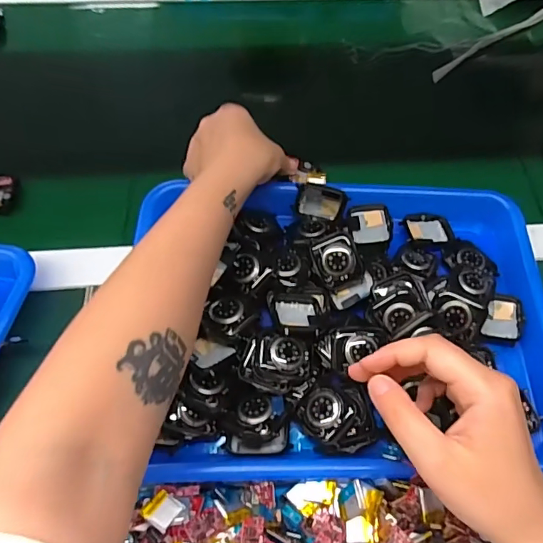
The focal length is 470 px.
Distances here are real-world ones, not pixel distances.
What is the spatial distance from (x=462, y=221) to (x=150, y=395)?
1.058 feet

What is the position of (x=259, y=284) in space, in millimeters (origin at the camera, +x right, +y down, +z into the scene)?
(-8, 11, 360)

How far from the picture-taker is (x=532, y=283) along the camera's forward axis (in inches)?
14.17

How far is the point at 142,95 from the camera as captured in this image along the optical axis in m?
1.456

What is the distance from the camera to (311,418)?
1.023 ft

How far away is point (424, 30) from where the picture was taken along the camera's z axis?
0.774 meters

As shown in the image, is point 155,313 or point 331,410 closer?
point 155,313

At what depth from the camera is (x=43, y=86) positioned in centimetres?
137.6

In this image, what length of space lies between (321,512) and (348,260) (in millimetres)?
181

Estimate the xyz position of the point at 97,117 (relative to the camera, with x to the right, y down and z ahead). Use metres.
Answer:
(-0.492, -0.438, 1.475)

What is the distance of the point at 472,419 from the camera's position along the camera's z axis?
22.5 centimetres

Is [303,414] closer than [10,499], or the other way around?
[10,499]

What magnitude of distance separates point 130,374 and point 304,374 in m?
0.130

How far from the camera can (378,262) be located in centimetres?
38.7

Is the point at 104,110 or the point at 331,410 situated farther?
the point at 104,110

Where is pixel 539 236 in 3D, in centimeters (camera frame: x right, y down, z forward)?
(25.4, -3.3, 42.3)

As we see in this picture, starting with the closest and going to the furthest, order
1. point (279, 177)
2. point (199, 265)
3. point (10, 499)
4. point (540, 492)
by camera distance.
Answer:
1. point (10, 499)
2. point (540, 492)
3. point (199, 265)
4. point (279, 177)

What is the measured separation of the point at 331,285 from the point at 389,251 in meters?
0.068

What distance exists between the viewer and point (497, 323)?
0.363 meters

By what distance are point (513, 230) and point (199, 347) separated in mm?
281

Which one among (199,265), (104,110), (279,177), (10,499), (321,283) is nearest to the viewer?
(10,499)

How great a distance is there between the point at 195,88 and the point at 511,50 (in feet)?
2.613

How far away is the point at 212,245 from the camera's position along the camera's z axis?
12.36 inches
